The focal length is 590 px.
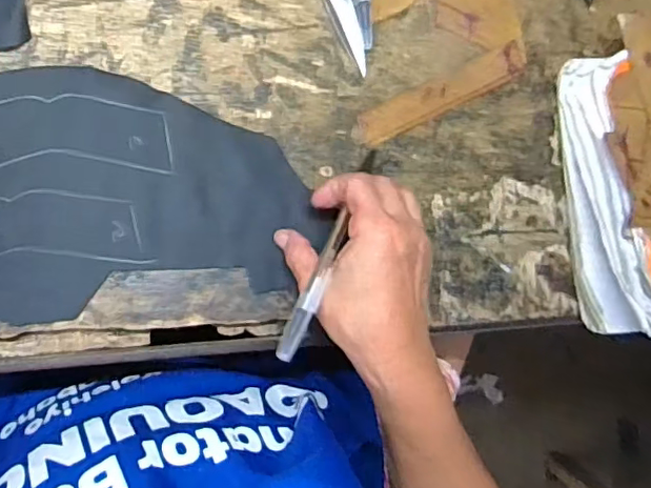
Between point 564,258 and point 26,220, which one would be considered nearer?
point 26,220

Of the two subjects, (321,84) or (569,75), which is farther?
(569,75)

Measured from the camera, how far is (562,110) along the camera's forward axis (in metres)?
0.464

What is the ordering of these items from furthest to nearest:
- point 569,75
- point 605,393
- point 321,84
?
point 605,393 → point 569,75 → point 321,84

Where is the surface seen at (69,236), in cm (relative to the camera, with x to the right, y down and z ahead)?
(-16.2, -0.5, 34.9)

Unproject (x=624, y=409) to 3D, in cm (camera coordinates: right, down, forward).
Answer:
(61.8, 35.6, 136.9)

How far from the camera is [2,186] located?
33.7 centimetres

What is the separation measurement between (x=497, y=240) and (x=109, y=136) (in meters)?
0.283

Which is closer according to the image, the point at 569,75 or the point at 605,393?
the point at 569,75

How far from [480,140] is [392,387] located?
0.205m

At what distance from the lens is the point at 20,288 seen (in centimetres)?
33.6

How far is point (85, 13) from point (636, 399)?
1.351 m

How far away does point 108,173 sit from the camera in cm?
36.1

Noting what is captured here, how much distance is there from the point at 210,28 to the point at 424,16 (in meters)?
0.154

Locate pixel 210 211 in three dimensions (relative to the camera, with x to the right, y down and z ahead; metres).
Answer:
(-0.078, -0.021, 0.382)

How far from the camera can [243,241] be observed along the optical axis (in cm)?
38.9

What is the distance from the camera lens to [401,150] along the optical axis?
428 millimetres

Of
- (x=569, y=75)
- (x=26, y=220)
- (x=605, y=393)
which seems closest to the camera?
(x=26, y=220)

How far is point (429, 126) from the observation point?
1.432 feet

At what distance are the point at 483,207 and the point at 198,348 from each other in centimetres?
22.6

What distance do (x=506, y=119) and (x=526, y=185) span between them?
5.0 cm

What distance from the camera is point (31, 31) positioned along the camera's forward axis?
35.1 cm

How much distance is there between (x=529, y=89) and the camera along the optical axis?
1.525ft
